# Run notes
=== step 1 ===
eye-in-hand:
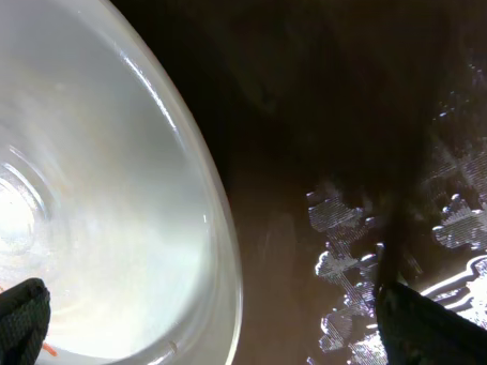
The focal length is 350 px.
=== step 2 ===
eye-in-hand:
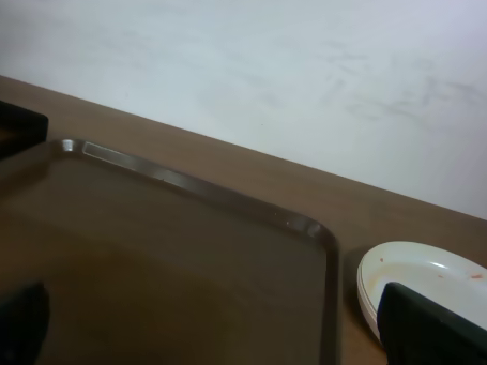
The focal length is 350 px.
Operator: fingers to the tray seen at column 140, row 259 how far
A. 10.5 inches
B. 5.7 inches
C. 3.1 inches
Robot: A. 10.5 inches
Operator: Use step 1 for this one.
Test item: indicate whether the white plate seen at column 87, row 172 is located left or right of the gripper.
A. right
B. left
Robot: B. left
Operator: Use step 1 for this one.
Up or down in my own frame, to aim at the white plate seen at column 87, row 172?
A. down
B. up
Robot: B. up
